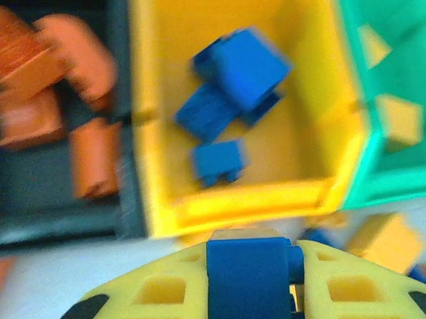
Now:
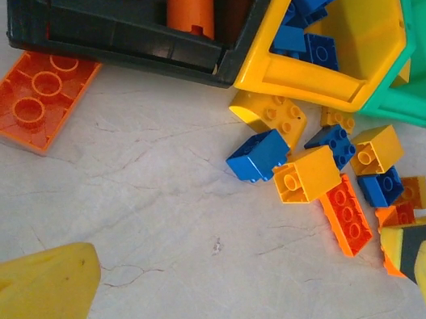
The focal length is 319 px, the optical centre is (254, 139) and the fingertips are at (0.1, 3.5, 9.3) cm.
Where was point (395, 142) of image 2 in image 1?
[407, 235]
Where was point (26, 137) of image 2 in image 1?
out of view
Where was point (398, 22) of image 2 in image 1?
[350, 107]
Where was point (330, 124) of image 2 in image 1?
[314, 226]
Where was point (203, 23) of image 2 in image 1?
[105, 177]
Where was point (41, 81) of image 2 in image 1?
out of view
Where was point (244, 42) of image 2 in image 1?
[130, 207]
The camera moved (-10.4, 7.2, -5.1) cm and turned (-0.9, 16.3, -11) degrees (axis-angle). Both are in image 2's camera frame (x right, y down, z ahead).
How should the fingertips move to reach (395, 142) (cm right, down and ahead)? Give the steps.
Match in image 1: (407, 235)
Lens distortion: small
With the camera's turn undone = (407, 235) rotated by (0.9, -16.3, 11) degrees = (288, 239)
Shift in x = 288 - 395 = -107 px
Pixels from centre = 288 - 254 = 34 px
Depth = (focal length * move right - pixels from centre * move ahead) / shift = (319 * (-10.4) - 34 * (-5.1)) / (-107) = (-3317.6 - (-173.4)) / (-107) = -3144.2 / (-107) = 29.4 cm
Right of the camera ≈ 13.2 cm
Down from the camera ≈ 0.3 cm
Offset = (right, down, depth) - fingertips = (13.2, 0.3, 29.4) - (0.1, 3.5, 9.3) = (13.1, -3.2, 20.1) cm
If I closed now, would that point be between the fingertips? no
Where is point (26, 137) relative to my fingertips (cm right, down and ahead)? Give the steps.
Match in image 1: out of view, so can't triangulate
Depth ≈ 15.1 cm
Right of the camera ≈ -11.0 cm
Down from the camera ≈ -0.1 cm
Offset = (right, down, depth) - fingertips = (-11.0, -0.1, 15.1) - (0.1, 3.5, 9.3) = (-11.1, -3.6, 5.8) cm
If I closed now, would that point be between the fingertips? no
